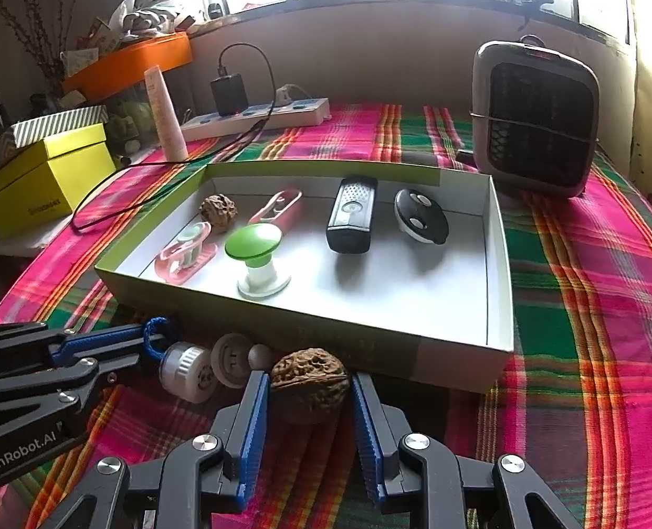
<question>Distance, the walnut near (309, 384) to the box near (501, 273)?
A. 6.9 cm
B. 2.8 cm
C. 4.4 cm
D. 10.8 cm</question>
<answer>D</answer>
<question>Please report the distance between the lens and the walnut near (309, 384).
A. 6.2 cm
B. 10.7 cm
C. 3.6 cm</question>
<answer>B</answer>
<question>From this vantage point, how far off is the box near (501, 273)?
A. 14.5 cm
B. 30.5 cm
C. 6.9 cm
D. 63.9 cm</question>
<answer>A</answer>
<question>In this picture, how far from the camera is point (357, 213)?
A. 9.6 cm
B. 20.1 cm</question>
<answer>B</answer>
<question>Let me know whether point (527, 158) is farther from the camera than 33 cm.
A. Yes
B. No</question>
<answer>B</answer>
